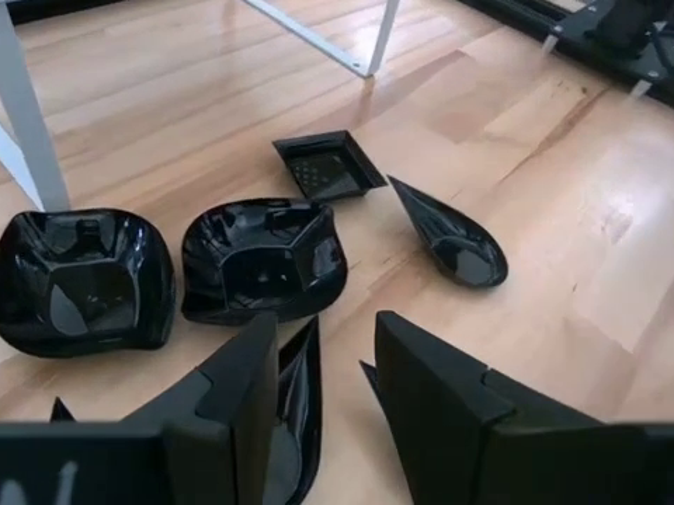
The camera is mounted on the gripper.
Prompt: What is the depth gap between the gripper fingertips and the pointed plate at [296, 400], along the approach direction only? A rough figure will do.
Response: Around 8 cm forward.

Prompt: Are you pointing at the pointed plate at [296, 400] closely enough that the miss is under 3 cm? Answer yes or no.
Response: No.

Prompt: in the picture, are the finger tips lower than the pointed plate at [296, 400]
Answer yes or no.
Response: No.

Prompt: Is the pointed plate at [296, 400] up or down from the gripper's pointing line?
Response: It's down.

